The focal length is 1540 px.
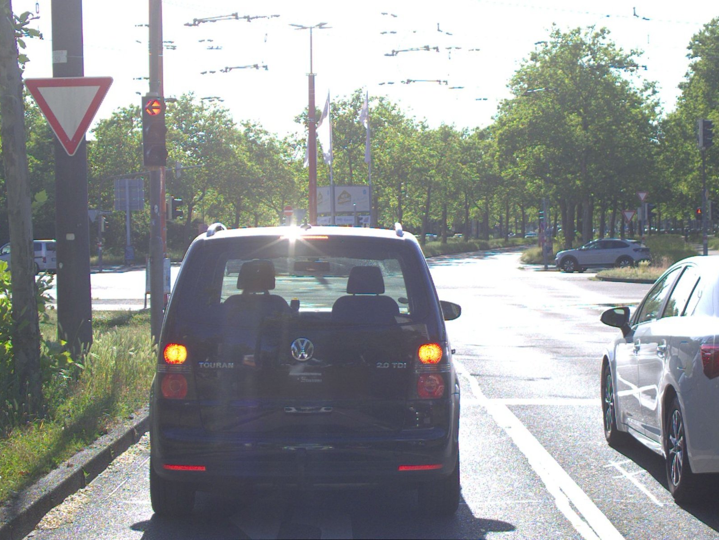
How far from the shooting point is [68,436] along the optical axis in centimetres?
1088

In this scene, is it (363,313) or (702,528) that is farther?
(363,313)

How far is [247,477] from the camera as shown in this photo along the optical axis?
7947 mm

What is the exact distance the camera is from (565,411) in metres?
14.2

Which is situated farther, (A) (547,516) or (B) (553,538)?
(A) (547,516)

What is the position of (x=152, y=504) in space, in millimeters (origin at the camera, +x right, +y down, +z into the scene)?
(-1187, 1334, 8840)

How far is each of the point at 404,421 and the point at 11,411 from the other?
4.40 m

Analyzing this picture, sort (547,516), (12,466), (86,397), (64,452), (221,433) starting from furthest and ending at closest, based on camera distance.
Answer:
(86,397) → (64,452) → (12,466) → (547,516) → (221,433)

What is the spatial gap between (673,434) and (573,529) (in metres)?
1.41

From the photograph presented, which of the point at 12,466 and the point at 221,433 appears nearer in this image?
the point at 221,433

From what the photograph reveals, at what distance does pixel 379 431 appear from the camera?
314 inches

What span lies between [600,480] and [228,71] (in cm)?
2418

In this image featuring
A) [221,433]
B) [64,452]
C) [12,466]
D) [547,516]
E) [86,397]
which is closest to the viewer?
[221,433]

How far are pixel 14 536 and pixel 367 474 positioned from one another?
179 cm

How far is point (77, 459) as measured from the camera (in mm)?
10057

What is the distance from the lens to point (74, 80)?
14.5m

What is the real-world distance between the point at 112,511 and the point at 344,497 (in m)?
1.37

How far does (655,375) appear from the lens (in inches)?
399

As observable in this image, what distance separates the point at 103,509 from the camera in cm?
908

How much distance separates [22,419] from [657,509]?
16.8 feet

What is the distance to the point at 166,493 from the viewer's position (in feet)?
29.4

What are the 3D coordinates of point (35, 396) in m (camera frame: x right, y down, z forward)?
(-2.54, 0.98, 12.09)

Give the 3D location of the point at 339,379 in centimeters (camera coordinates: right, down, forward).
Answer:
(-11, 57, 807)
